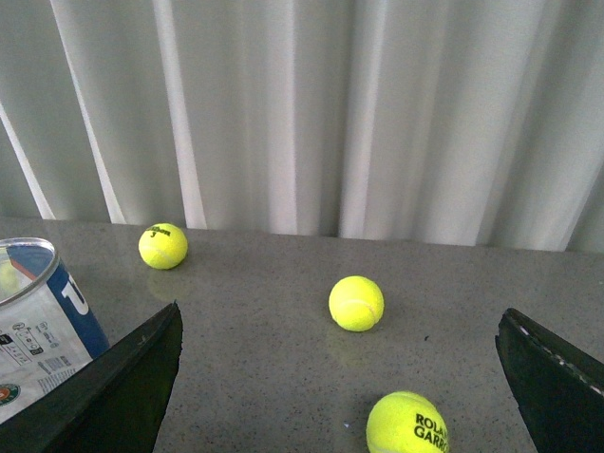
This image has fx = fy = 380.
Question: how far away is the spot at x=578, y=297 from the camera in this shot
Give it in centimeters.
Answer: I'd estimate 54.2 centimeters.

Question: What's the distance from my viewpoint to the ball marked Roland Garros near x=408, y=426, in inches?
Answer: I'd estimate 11.5 inches.

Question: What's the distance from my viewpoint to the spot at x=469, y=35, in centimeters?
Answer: Depth: 50.8 centimeters.

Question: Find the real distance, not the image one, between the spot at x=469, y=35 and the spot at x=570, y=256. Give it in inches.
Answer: That's roughly 15.9 inches.

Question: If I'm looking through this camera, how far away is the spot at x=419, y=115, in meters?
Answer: Around 0.574 meters.

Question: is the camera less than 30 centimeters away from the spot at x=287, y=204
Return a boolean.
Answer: False

